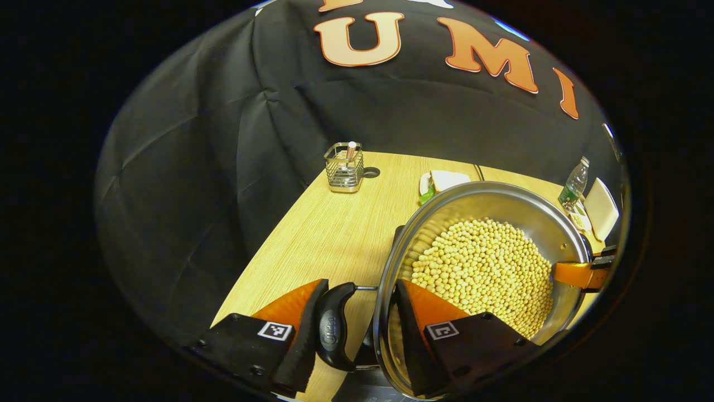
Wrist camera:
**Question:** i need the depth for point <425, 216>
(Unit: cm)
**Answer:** Approximately 15.5 centimeters.

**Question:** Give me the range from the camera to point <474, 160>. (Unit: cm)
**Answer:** Approximately 51.5 centimeters.

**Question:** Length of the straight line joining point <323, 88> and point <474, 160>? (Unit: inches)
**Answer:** Approximately 23.3 inches.

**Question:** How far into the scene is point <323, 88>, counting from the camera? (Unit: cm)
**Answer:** Approximately 47.9 centimeters.

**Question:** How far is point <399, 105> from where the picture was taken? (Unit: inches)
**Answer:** Approximately 18.2 inches.

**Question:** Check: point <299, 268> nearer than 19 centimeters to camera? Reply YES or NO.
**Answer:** NO.

